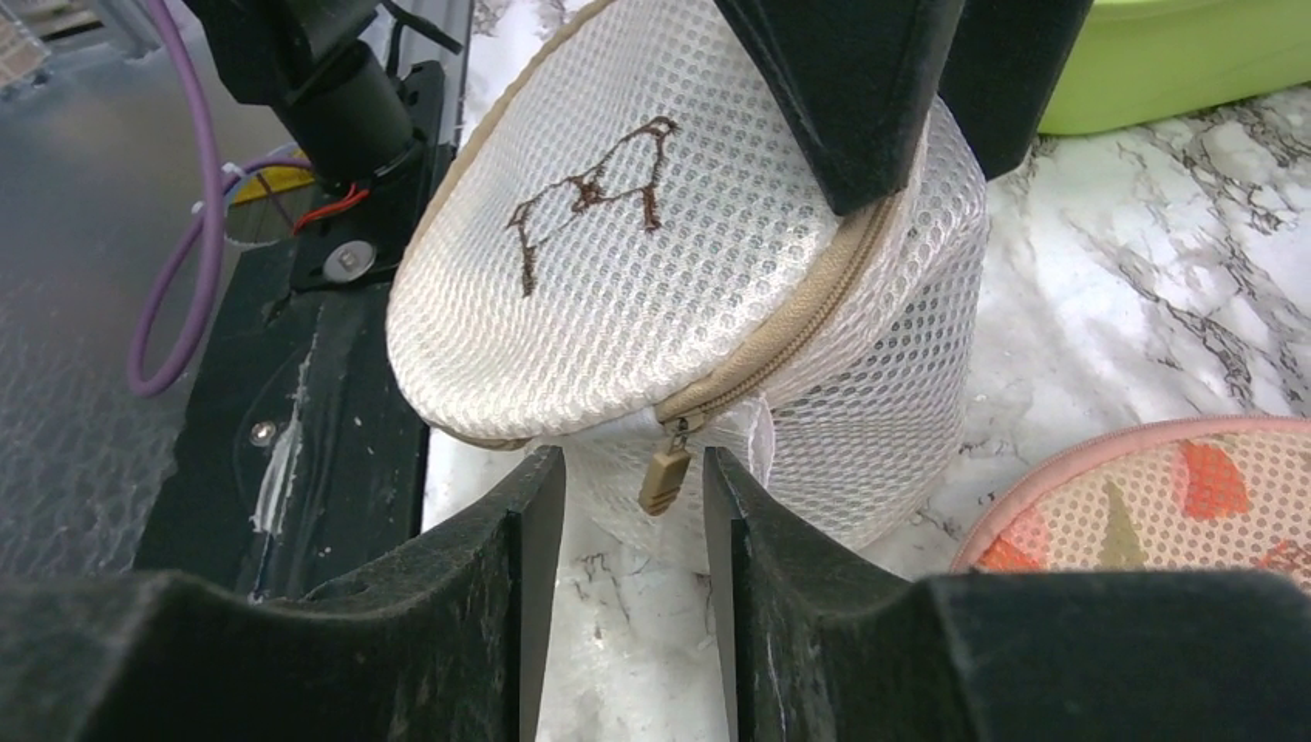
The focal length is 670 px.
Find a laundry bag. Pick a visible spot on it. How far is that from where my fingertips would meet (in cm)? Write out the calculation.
Where the fingertips would meet: pixel (629, 458), depth ≈ 14.9 cm
Laundry bag: pixel (648, 313), depth ≈ 14.4 cm
Ahead = object depth - fingertip depth = 14.4 - 14.9 = -0.5 cm
Right of the fingertips ≈ 0.4 cm
Down from the fingertips ≈ -3.2 cm
Distance = √(ahead² + right² + down²) = √((-0.5)² + 0.4² + (-3.2)²) = 3.3 cm
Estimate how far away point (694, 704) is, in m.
0.208
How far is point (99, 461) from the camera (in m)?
0.313
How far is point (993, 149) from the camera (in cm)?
17.4
